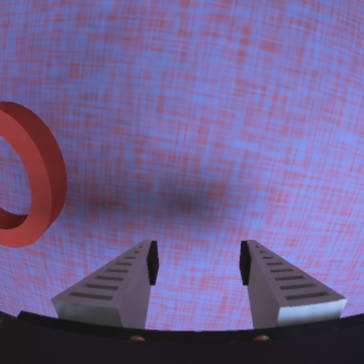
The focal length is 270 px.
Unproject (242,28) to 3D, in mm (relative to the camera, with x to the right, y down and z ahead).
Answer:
(34, -91, 140)

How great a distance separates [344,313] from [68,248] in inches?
10.70

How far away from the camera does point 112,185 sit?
182 mm

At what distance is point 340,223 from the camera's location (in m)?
0.18

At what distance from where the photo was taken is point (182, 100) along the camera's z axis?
159mm

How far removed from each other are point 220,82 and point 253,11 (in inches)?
1.94

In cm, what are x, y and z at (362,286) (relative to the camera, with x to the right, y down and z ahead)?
(17.2, 10.2, 20.7)

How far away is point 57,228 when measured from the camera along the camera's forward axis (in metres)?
0.20

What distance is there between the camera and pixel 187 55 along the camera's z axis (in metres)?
0.15

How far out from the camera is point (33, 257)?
0.21 m

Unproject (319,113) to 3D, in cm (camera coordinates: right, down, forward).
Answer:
(8.7, -4.4, 15.5)

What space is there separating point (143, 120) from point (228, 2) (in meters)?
0.09

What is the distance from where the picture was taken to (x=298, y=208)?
0.591 ft

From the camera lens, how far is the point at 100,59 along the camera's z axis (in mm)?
151

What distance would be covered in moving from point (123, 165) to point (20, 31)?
122 millimetres

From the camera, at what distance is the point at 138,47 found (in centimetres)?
14.8
